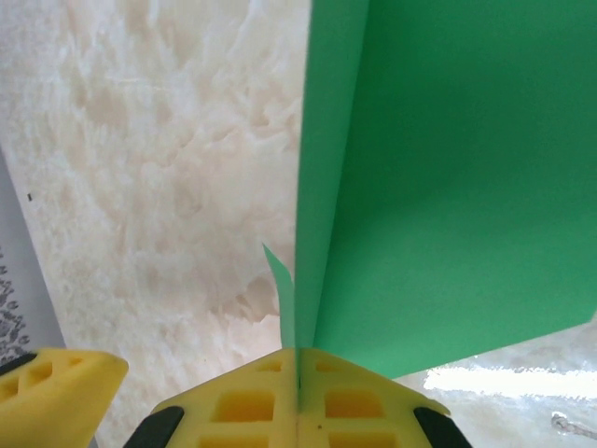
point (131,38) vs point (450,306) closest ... point (450,306)
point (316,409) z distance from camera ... 2.5 in
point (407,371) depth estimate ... 6.5 in
